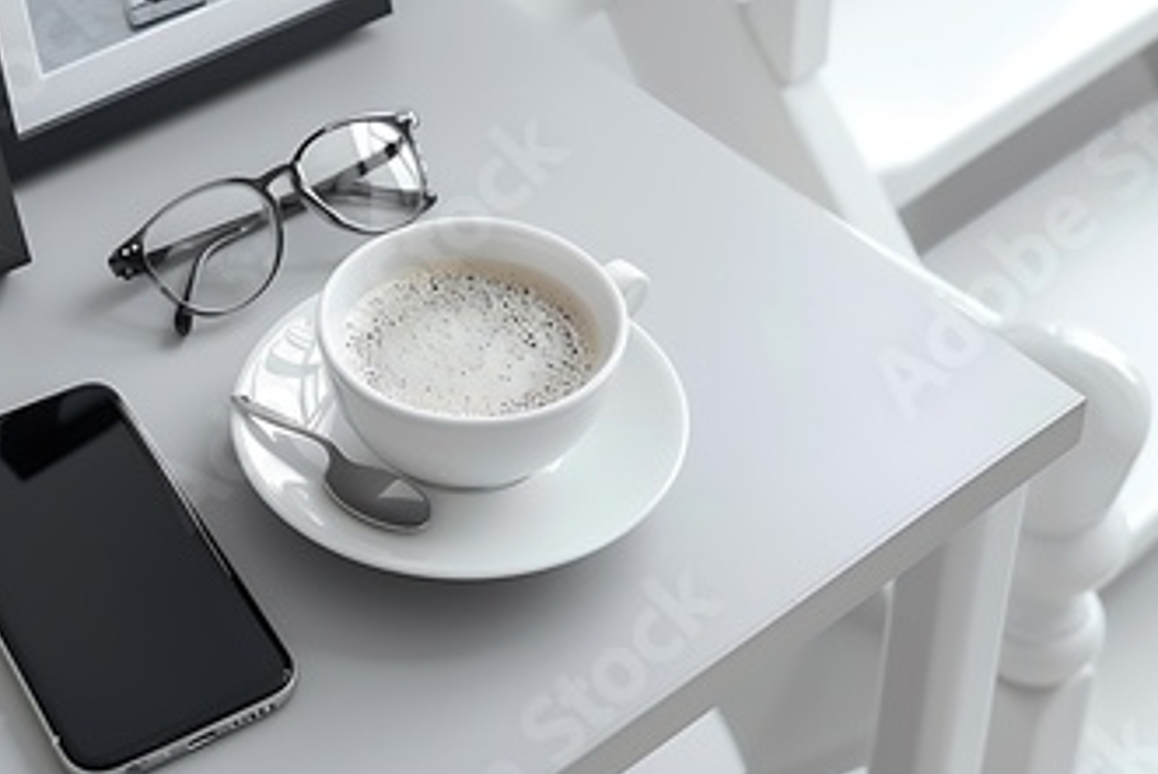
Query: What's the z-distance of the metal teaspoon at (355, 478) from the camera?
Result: approx. 1.129 m
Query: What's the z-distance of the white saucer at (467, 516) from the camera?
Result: approx. 1.131 m
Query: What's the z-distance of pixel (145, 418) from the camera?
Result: approx. 1.175 m
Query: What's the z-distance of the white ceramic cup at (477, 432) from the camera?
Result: approx. 1.098 m
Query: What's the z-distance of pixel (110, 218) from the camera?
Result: approx. 1.258 m
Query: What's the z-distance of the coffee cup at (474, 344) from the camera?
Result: approx. 1.146 m
